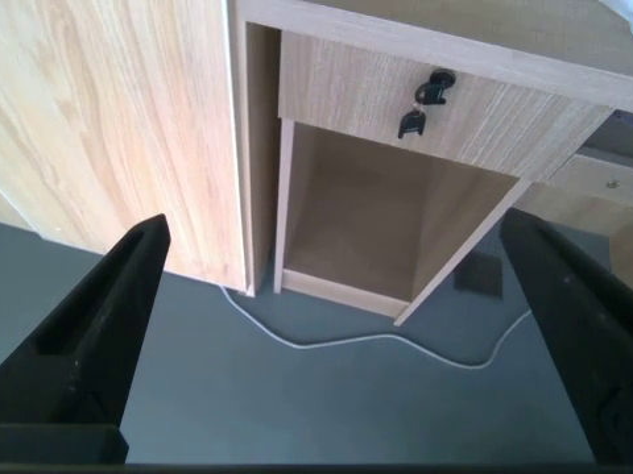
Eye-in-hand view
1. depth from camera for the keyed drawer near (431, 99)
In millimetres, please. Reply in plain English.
The estimated depth of the keyed drawer near (431, 99) from the camera is 373 millimetres.
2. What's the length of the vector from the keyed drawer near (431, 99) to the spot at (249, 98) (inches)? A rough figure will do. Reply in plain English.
The real-world distance between the keyed drawer near (431, 99) and the spot at (249, 98) is approximately 7 inches.
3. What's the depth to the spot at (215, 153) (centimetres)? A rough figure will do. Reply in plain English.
The distance between the lens and the spot at (215, 153) is 47 centimetres.
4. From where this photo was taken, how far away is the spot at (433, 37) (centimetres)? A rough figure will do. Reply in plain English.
The z-distance from the camera to the spot at (433, 37) is 32 centimetres.
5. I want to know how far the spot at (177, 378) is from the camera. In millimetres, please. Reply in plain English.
The spot at (177, 378) appears at a camera distance of 790 millimetres.
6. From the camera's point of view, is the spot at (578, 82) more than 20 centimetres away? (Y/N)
Y.
